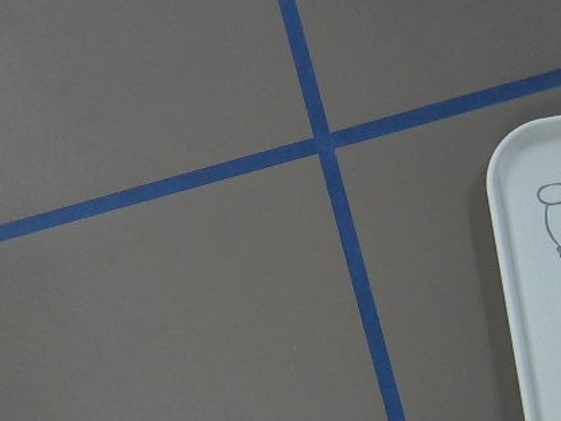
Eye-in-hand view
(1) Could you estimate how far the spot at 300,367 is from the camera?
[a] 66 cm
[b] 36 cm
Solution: b
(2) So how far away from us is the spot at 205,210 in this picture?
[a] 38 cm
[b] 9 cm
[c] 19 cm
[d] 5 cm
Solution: a
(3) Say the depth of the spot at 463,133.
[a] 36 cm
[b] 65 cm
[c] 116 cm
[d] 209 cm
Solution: a
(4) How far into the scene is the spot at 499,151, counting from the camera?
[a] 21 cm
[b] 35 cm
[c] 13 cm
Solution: b
